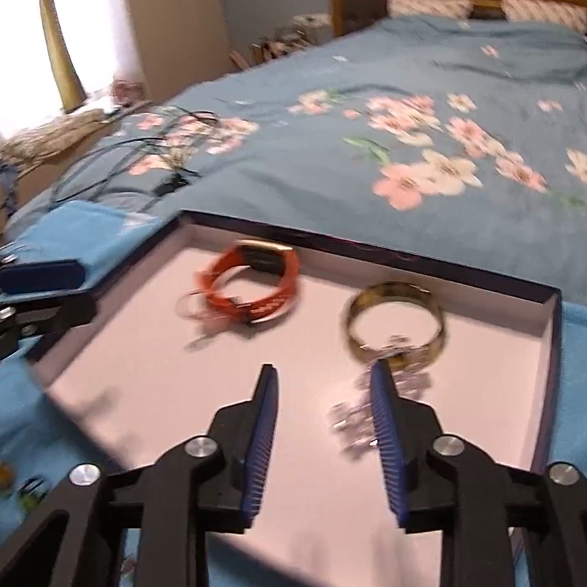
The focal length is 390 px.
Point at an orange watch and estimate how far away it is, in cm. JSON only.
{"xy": [265, 257], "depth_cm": 27.2}
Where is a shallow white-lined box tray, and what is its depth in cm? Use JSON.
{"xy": [139, 377], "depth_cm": 22.6}
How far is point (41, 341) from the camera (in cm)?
21.9
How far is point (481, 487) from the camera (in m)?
0.063
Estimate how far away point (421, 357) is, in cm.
20.7
